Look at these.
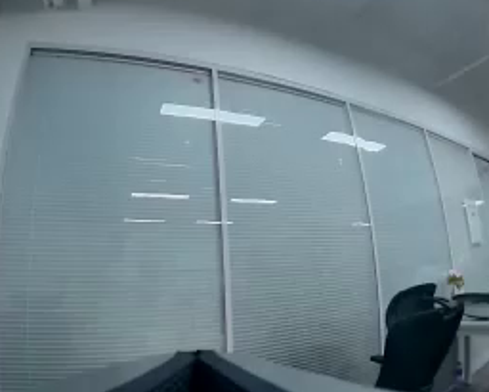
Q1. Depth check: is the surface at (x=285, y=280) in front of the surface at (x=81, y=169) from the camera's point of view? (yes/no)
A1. no

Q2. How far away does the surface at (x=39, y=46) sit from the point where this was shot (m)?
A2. 1.22 meters

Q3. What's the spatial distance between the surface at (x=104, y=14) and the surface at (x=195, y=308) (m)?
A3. 1.76 meters

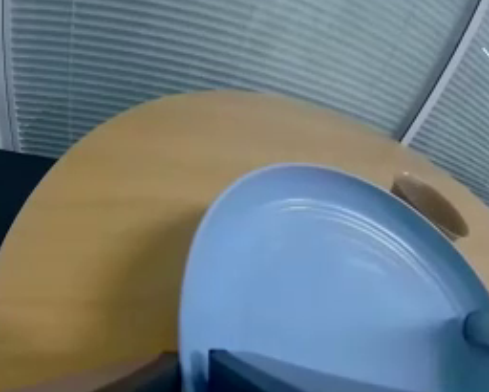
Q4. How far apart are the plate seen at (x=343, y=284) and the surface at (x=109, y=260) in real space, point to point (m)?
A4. 0.15 meters

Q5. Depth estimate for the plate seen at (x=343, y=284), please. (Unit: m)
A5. 0.18 meters

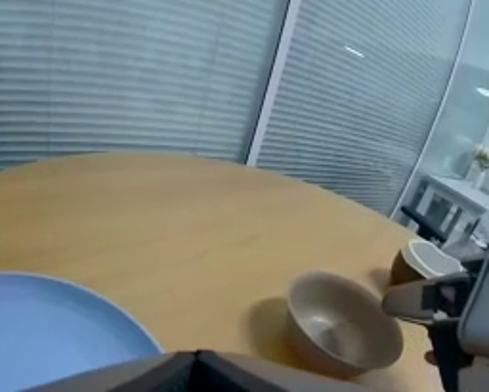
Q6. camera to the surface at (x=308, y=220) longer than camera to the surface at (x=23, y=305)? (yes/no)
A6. yes

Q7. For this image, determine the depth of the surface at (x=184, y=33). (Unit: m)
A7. 0.59 meters

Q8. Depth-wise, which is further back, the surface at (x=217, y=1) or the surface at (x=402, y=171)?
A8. the surface at (x=402, y=171)

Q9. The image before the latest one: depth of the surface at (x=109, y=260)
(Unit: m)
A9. 0.17 meters

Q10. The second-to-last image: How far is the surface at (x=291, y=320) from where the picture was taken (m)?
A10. 0.15 meters

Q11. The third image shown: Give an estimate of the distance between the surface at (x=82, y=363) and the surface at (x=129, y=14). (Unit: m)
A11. 0.62 meters

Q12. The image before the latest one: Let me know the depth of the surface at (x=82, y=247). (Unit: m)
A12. 0.17 meters

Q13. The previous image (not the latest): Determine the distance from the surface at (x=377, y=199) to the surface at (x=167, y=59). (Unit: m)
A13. 0.56 meters

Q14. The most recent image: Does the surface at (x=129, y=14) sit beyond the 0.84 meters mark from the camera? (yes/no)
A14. no

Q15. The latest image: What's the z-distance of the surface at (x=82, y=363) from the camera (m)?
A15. 0.17 meters

